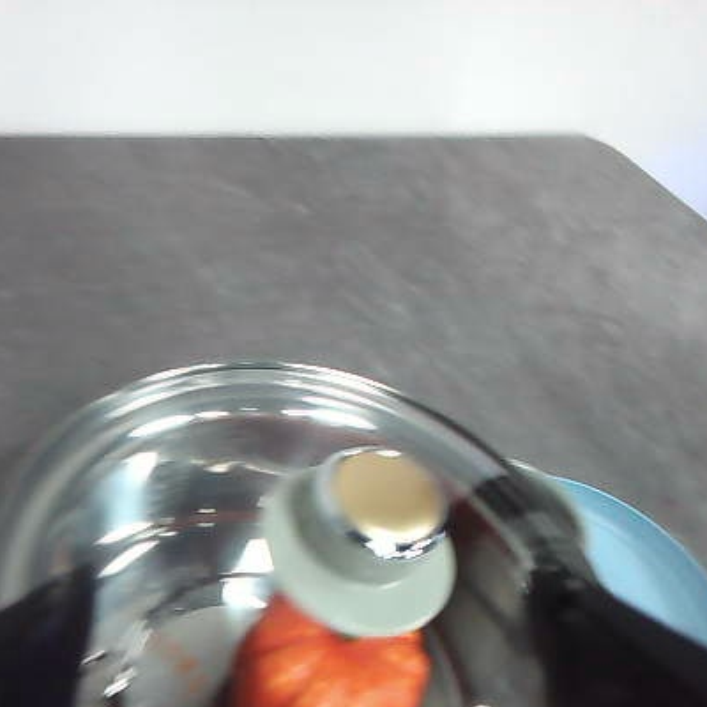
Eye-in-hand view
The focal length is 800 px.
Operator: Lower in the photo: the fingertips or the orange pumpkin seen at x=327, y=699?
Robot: the orange pumpkin seen at x=327, y=699
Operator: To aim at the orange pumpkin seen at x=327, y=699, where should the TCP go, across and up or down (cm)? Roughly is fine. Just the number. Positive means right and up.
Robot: [0, -13]
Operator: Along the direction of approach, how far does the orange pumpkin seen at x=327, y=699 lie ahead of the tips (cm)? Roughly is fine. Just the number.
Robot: 14
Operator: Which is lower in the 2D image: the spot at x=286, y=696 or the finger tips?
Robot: the spot at x=286, y=696
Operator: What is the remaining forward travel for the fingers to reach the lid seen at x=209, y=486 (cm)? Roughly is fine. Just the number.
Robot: 22
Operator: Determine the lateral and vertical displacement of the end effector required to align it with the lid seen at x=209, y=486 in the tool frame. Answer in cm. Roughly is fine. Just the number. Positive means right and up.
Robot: [-5, -9]
